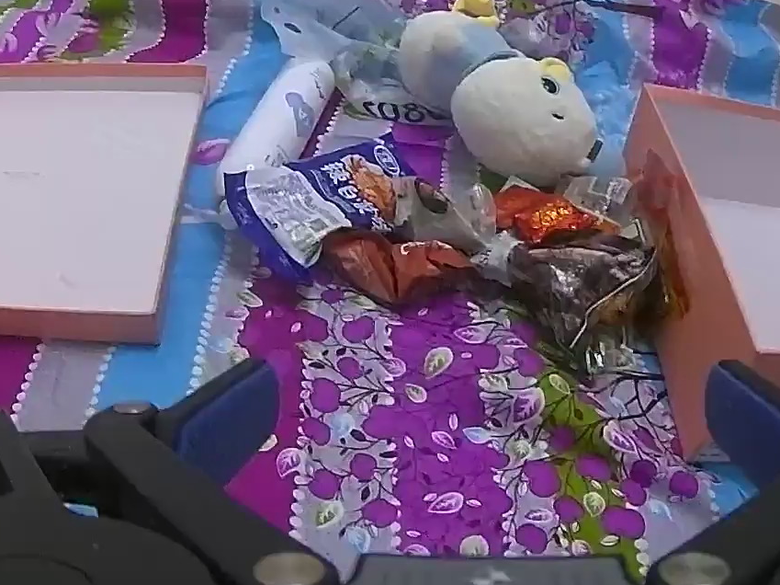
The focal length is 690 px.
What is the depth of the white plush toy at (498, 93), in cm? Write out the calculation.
Physical size ≈ 9.6 cm
Opposite edges: (459, 134), (533, 59)
Apparent size = √((533 − 459)² + (134 − 59)²) = 105 px
Depth = focal length × physical size ÷ apparent size = 690 × 9.6 ÷ 105 = 63.1 cm
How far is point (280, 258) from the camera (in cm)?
48.1
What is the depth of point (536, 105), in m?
0.590
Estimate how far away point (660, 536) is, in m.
0.383
